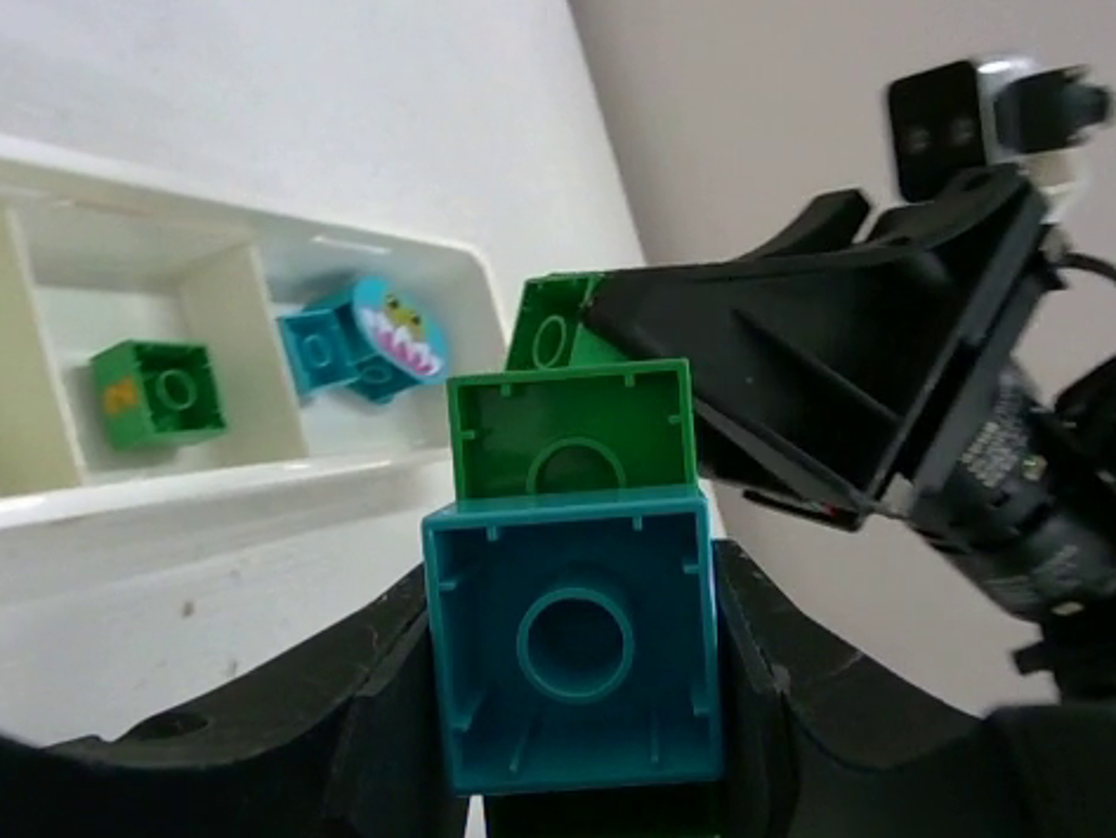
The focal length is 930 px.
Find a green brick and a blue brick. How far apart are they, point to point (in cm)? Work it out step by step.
Green brick: at (581, 428), depth ≈ 12.4 cm
Blue brick: at (572, 600), depth ≈ 11.4 cm
Offset in the image plane ≈ 2.1 cm
Depth offset = 12.4 - 11.4 = 1.0 cm
Total distance = √(offset in the image plane² + depth offset²) = √(2.1² + 1.0²) = 2.3 cm
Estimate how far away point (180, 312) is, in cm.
33.5
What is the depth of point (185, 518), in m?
0.320
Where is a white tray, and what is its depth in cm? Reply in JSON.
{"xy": [67, 251], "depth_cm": 28.3}
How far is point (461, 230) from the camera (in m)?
0.549
